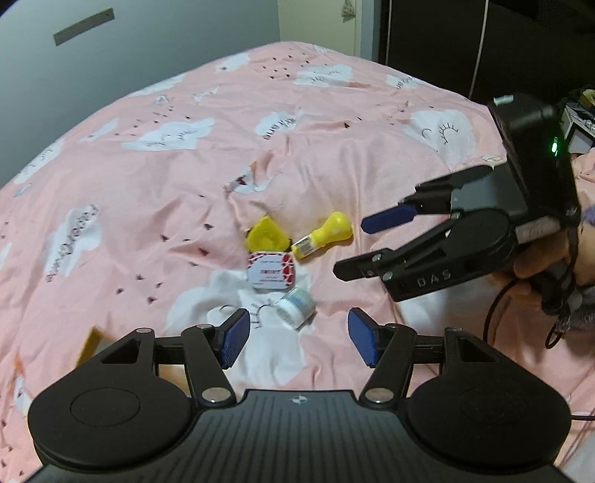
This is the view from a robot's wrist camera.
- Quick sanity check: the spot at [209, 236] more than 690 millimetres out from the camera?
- no
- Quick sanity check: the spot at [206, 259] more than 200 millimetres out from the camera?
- yes
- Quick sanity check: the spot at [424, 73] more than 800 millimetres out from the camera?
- yes
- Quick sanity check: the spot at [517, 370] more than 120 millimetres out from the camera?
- no
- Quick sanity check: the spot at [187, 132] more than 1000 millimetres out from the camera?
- no
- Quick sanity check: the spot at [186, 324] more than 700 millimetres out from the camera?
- no
